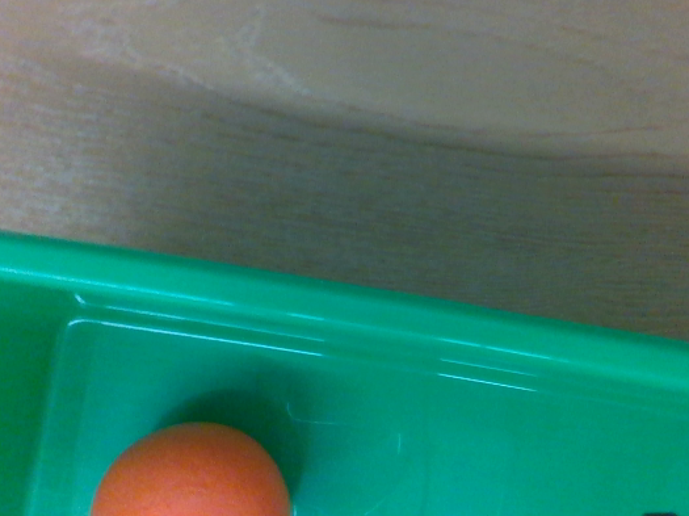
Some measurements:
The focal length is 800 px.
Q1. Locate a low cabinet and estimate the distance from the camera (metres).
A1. No low cabinet in view, so I can't say.

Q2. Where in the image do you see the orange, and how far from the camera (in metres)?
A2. column 192, row 490, 0.280 m

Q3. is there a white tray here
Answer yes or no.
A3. No.

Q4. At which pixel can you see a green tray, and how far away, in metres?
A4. column 500, row 356, 0.226 m

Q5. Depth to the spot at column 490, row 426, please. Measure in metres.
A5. About 0.345 m.

